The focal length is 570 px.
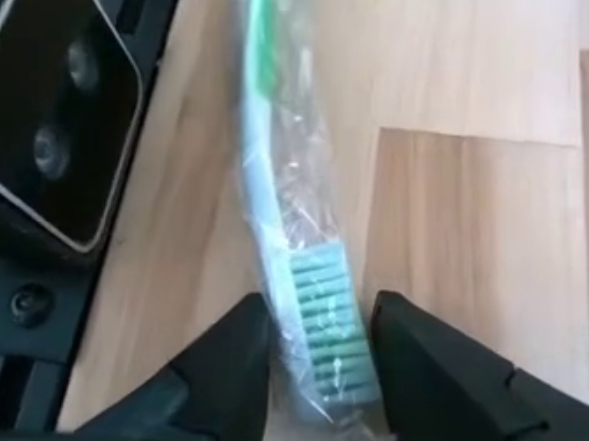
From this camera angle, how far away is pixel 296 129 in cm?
10.5

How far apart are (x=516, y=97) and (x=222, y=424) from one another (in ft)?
0.29

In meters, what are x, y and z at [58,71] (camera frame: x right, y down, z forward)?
(-0.040, -0.025, 0.094)

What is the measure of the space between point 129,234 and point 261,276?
1.02 inches

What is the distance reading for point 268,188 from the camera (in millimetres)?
99

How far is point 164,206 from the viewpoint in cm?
10.6

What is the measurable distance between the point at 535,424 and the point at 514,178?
5.9 centimetres

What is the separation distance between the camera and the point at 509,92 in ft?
0.38

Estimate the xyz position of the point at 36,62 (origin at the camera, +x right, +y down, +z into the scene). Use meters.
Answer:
(-0.041, -0.025, 0.089)

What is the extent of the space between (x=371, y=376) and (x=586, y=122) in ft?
0.21

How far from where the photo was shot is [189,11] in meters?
0.12

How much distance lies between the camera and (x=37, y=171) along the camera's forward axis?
9.3cm

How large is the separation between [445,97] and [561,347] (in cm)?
5.2

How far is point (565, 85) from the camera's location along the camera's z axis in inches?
4.52

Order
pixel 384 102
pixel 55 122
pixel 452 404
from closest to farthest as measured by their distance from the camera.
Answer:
pixel 452 404 → pixel 55 122 → pixel 384 102

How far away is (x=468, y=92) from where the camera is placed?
0.12 metres

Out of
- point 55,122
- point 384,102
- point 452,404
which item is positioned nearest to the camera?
point 452,404

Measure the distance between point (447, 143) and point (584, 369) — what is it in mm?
47

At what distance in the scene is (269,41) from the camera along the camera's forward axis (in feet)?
0.35

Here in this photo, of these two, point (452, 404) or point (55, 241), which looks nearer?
point (452, 404)

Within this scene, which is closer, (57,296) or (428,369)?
(428,369)

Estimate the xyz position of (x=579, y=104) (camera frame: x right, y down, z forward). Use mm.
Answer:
(56, -23, 113)

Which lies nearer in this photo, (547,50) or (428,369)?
(428,369)
